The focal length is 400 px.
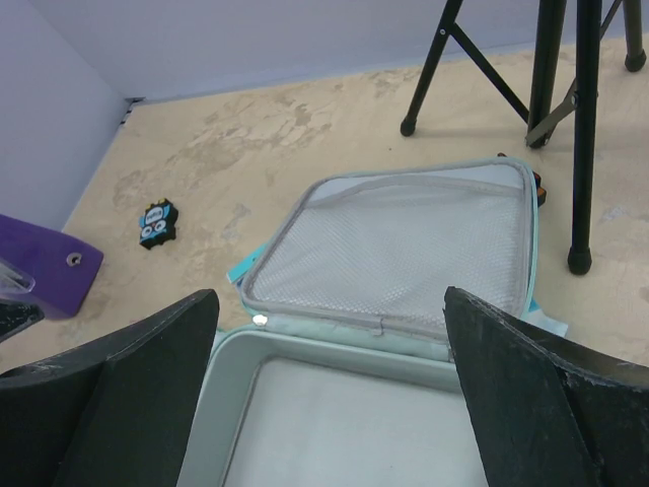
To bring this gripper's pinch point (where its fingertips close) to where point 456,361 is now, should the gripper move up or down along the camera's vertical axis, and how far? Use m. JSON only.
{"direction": "down", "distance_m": 0.020}

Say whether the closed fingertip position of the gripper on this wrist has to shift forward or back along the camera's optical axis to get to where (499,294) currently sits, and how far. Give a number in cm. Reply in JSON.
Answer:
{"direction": "forward", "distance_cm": 14.2}

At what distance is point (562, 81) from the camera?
462 mm

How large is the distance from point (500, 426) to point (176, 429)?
88 mm

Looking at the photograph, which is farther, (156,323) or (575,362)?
(156,323)

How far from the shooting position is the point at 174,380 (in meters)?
0.110

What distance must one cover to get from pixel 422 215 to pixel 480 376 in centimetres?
28.3

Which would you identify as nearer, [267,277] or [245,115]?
[267,277]

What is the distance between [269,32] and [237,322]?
1.451ft

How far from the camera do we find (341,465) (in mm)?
342

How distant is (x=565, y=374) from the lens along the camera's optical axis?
72mm

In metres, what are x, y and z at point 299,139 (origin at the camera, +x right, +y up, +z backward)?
(-0.047, 0.157, -0.569)

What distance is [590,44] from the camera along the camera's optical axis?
0.248m

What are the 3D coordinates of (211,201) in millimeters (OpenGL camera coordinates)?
(-174, 69, -571)

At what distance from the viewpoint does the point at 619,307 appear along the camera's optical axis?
333 millimetres

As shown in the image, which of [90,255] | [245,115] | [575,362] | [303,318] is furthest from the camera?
[245,115]

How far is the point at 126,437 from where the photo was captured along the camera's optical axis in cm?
8.5

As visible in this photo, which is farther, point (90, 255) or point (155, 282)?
point (90, 255)

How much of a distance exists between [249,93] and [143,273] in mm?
340

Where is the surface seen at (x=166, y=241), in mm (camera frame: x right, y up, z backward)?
(-235, 11, -563)

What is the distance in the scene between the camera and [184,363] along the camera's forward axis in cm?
11.6

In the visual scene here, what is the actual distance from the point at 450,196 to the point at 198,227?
13.59 inches

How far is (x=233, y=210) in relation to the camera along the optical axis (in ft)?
1.792

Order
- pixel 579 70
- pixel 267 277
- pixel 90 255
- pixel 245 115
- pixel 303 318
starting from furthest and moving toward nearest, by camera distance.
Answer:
pixel 245 115 → pixel 90 255 → pixel 267 277 → pixel 303 318 → pixel 579 70

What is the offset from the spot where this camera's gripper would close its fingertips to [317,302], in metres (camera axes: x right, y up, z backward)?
(-0.011, -0.027, -0.189)

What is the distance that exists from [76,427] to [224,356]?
301 mm

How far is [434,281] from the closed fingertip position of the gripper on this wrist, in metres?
0.189
